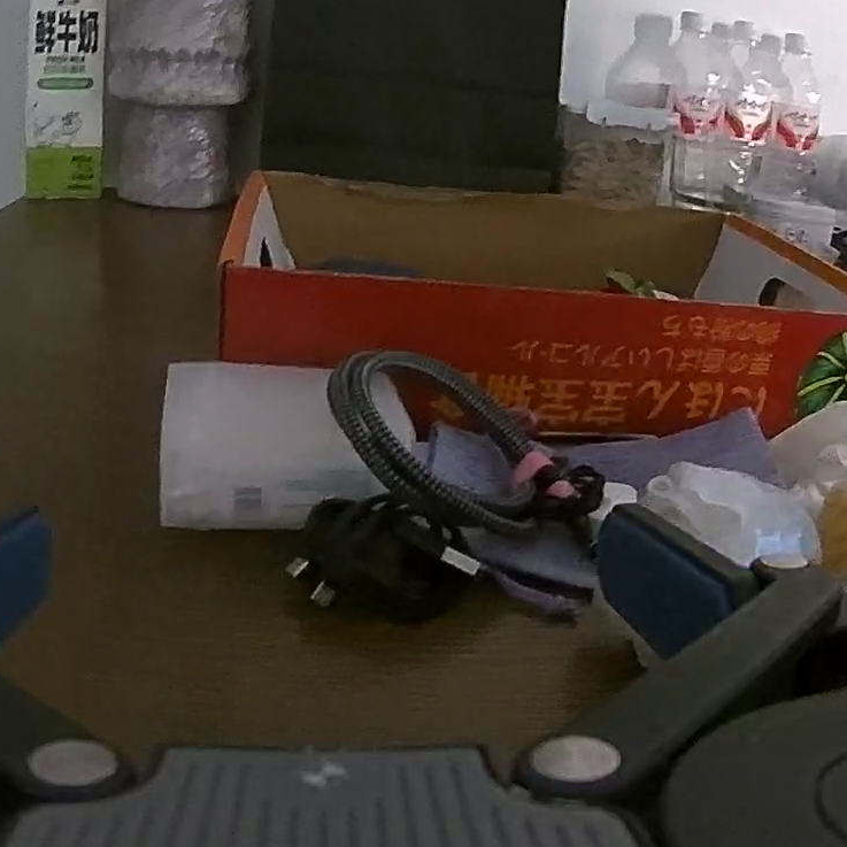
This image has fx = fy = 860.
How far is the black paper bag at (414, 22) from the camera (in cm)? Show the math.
True span ≈ 25.1 cm
Endpoints: (271, 13), (563, 32)
Apparent span = sqrt((563 - 271)^2 + (32 - 13)^2) = 293 px
Depth = focal length * true span / apparent span = 860 * 25.1 / 293 = 73.7 cm
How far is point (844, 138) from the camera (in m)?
0.79
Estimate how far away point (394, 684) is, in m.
0.22
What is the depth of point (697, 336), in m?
0.34
